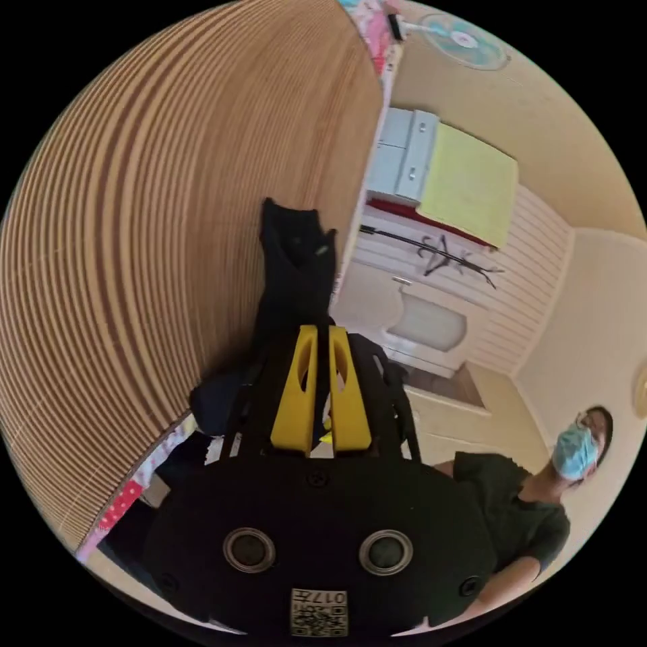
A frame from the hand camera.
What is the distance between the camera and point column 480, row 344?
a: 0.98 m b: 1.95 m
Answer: b
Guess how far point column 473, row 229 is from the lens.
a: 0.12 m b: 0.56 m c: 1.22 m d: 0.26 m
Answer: c
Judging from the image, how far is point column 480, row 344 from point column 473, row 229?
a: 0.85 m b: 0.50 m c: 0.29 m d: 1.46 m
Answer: d
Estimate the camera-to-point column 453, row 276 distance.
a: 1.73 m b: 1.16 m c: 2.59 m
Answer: a
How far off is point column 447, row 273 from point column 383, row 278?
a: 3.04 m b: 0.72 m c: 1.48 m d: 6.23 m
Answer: b
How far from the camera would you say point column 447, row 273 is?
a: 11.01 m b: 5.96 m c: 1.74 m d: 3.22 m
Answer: c
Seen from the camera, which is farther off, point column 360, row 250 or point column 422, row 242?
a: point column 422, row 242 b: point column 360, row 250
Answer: b
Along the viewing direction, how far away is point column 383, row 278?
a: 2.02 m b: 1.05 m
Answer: a
